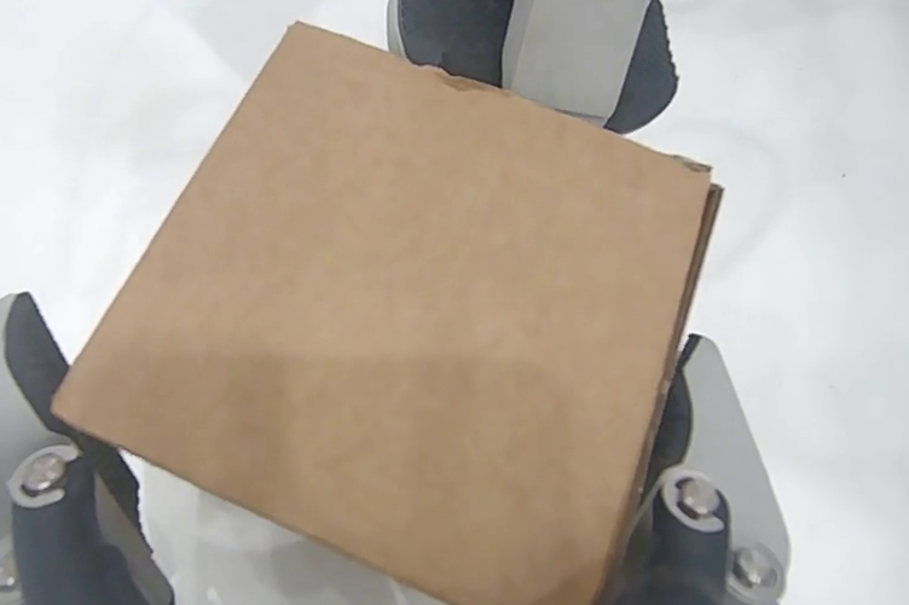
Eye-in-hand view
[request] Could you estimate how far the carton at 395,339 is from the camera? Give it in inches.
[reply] 3.4 in
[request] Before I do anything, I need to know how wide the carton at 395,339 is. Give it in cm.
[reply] 8.2 cm
